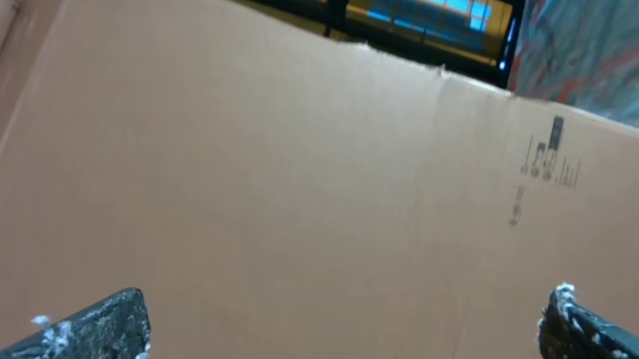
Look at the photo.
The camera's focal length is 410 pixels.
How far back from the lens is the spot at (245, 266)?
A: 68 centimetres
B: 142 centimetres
A
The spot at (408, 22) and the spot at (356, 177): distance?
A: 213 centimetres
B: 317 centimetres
A
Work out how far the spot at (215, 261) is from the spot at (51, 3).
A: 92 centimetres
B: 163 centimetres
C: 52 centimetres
C
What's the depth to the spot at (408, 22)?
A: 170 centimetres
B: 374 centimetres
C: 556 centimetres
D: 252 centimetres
D
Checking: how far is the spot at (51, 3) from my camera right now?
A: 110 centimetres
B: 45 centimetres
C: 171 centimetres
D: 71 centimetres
D
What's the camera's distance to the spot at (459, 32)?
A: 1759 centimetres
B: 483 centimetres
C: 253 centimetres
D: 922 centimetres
C
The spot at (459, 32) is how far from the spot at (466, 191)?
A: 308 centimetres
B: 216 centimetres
B
